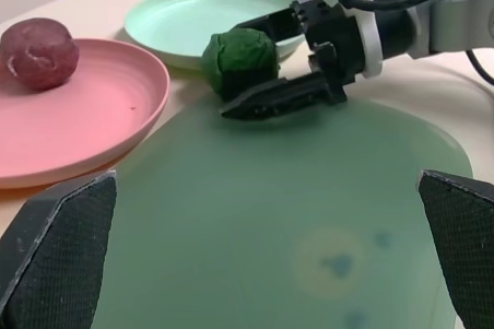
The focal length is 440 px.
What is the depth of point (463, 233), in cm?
8.3
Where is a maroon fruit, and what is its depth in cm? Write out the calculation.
Position in the image: (37, 50)
Endpoints: (14, 77), (64, 26)
Size in pixels = √((64 − 14)² + (77 − 26)²) = 71 px
Physical size ≈ 5.9 cm
Depth = focal length × physical size ÷ size in pixels = 440 × 5.9 ÷ 71 = 36.6 cm
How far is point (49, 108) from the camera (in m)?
0.35
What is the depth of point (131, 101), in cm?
35.4
